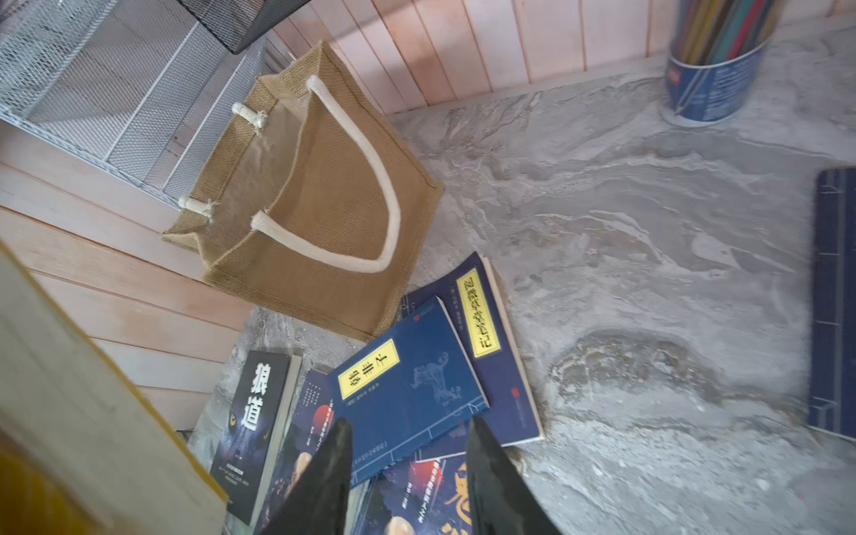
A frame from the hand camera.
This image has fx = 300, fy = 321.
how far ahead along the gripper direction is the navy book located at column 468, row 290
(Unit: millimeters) I'd say 246 mm.
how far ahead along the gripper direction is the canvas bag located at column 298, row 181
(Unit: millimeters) I'd say 203 mm.
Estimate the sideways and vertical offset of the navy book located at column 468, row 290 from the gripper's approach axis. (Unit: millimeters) Go 65 mm right and 99 mm down.
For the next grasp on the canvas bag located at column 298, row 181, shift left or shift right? Left, as far as I can tell.
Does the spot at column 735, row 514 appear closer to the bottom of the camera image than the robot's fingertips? Yes.
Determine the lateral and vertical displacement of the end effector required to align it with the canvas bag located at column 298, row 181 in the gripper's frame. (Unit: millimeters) Shift 101 mm left and 31 mm up.
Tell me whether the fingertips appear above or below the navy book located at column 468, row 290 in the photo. The fingertips appear below the navy book located at column 468, row 290 in the photo.
